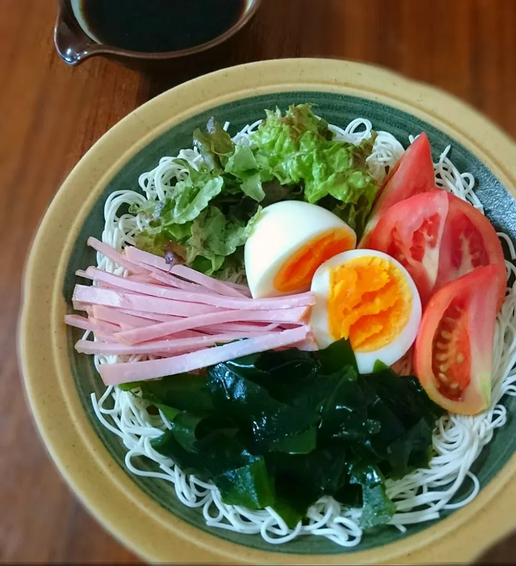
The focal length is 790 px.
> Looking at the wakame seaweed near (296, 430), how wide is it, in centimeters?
6.6 centimeters wide.
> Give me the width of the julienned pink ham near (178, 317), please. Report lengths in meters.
0.044 meters
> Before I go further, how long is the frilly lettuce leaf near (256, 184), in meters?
Somewhere around 0.111 meters.
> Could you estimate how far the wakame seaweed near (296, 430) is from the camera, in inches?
That's 11.7 inches.
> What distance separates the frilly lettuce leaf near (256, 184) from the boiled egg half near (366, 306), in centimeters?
approx 7.0 centimeters
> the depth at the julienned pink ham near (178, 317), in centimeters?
It's about 32.8 centimeters away.
